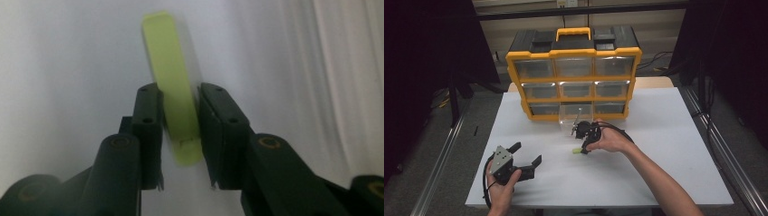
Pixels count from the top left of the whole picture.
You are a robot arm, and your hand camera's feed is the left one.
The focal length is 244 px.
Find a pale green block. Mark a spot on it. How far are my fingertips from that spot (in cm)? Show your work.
Where the fingertips would meet: at (176, 107), depth: about 11.2 cm
Pale green block: at (173, 86), depth: about 9.2 cm
Forward = object depth - fingertip depth = 9.2 - 11.2 = -2.0 cm
Right of the fingertips: about -0.3 cm
Down from the fingertips: about -0.9 cm
Straight-line distance = sqrt(forward^2 + right^2 + down^2) = sqrt((-2.0)^2 + (-0.3)^2 + (-0.9)^2) = 2.2 cm
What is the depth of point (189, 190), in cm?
11.4
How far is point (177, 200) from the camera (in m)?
0.114
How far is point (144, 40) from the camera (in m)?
0.113
